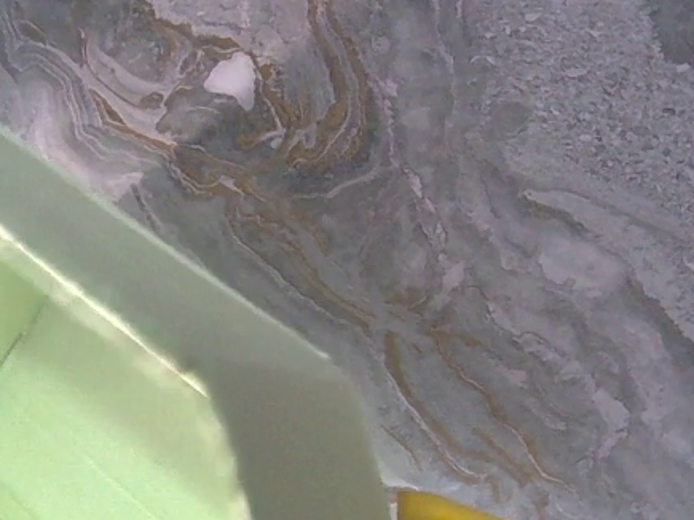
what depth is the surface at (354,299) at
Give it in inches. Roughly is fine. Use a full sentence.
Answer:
The image puts the surface at (354,299) at a depth of 8 inches.
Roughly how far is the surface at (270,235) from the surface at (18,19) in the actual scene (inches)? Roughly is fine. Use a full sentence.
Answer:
A string stretched from the surface at (270,235) to the surface at (18,19) would measure 6 inches.
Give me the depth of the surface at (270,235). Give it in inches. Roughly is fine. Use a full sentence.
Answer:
The range from the camera to the surface at (270,235) is 8 inches.
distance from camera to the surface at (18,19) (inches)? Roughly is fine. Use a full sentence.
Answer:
In camera coordinates, the surface at (18,19) has a depth of 10 inches.
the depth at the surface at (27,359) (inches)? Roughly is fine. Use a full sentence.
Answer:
The range from the camera to the surface at (27,359) is 9 inches.
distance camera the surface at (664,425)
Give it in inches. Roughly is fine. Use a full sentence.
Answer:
Along the camera's viewing axis, the surface at (664,425) is 7 inches out.
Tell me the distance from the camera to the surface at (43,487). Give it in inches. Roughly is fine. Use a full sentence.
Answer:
The z-distance from the camera to the surface at (43,487) is 9 inches.
